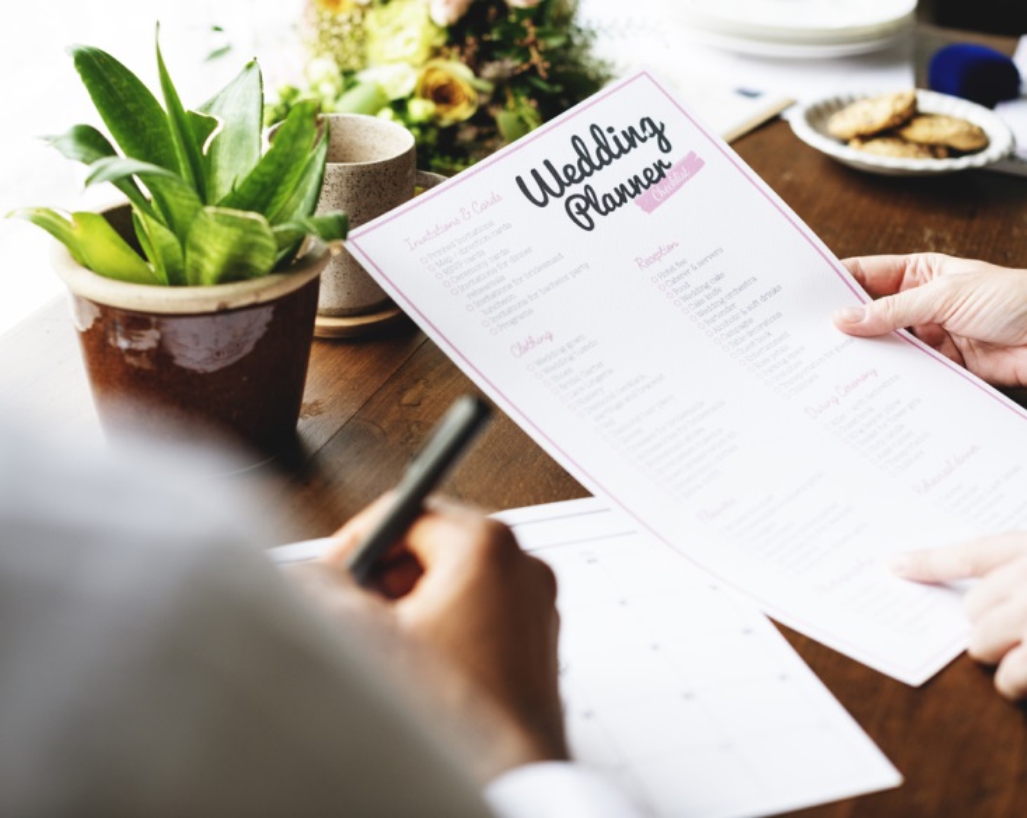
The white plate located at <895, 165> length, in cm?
15.1 cm
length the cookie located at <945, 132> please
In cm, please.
5.8 cm
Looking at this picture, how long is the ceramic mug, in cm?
10.6 cm
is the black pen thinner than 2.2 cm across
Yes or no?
Yes
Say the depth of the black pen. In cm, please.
60.1 cm
